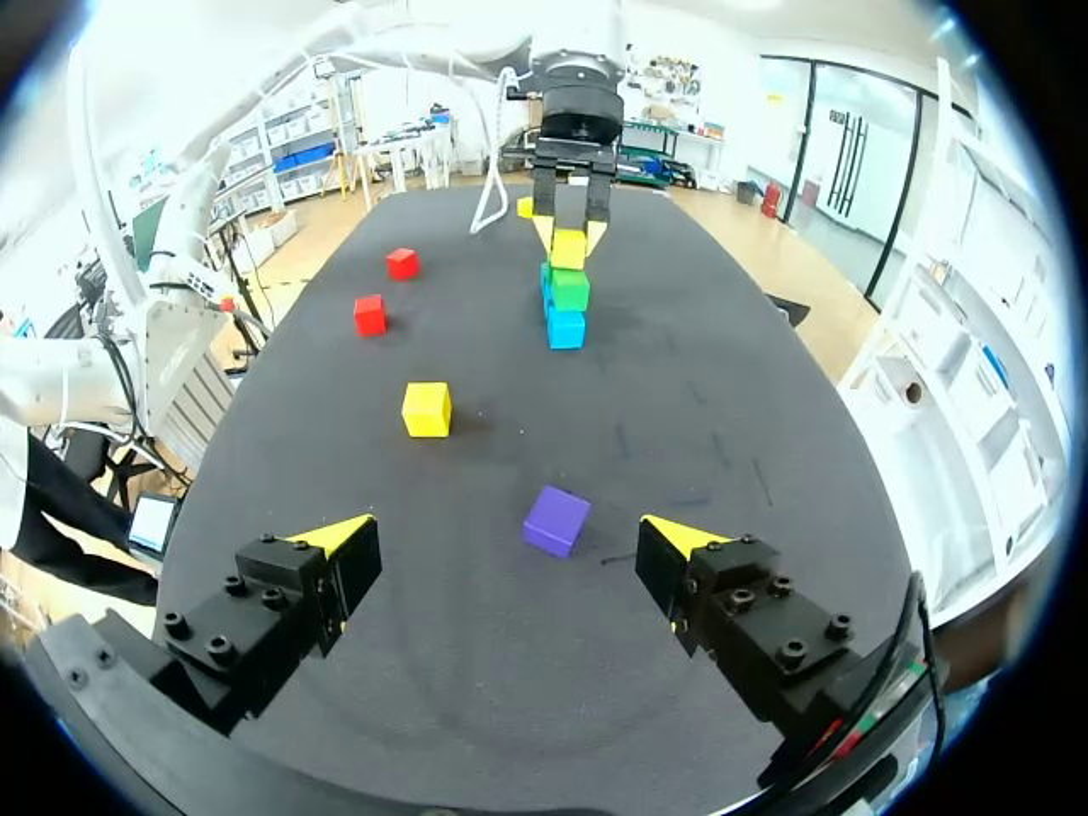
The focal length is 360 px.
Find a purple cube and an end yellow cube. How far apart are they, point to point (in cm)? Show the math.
Purple cube: at (556, 517), depth: about 19.3 cm
End yellow cube: at (429, 407), depth: about 24.9 cm
Gap across the image: about 10.4 cm
Depth gap = 24.9 - 19.3 = 5.6 cm
Straight-line distance = sqrt(gap across the image^2 + depth gap^2) = sqrt(10.4^2 + 5.6^2) = 11.8 cm
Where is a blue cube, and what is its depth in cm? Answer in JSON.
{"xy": [565, 323], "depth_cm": 31.9}
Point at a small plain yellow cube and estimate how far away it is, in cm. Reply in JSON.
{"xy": [568, 242], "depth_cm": 30.9}
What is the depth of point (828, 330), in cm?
163.9
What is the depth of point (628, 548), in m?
0.207
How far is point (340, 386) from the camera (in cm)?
30.8
